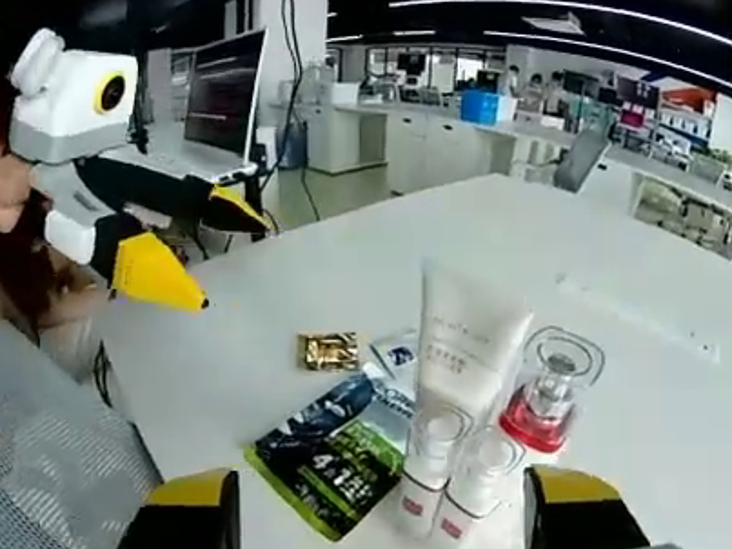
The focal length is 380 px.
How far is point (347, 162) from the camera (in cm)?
359.6
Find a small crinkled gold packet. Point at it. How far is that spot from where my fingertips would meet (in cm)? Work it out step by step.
Where the fingertips would meet: pixel (416, 459), depth ~ 12.8 cm
Small crinkled gold packet: pixel (331, 351), depth ~ 40.8 cm
Forward = object depth - fingertip depth = 40.8 - 12.8 = 28.0 cm
Right of the fingertips ~ -6.9 cm
Down from the fingertips ~ -0.3 cm
Straight-line distance = sqrt(forward**2 + right**2 + down**2) = sqrt(28.0**2 + (-6.9)**2 + (-0.3)**2) = 28.8 cm
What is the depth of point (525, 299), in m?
0.516
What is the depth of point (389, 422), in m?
0.328
